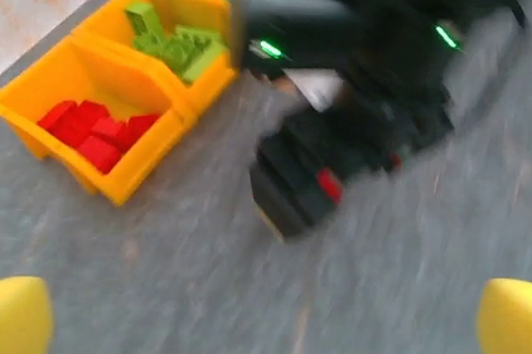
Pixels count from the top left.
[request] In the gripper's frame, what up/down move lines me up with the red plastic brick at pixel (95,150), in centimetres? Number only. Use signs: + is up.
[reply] -17
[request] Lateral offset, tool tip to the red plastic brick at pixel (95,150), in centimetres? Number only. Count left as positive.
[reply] 17
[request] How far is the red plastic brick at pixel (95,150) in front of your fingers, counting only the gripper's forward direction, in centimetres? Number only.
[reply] 36
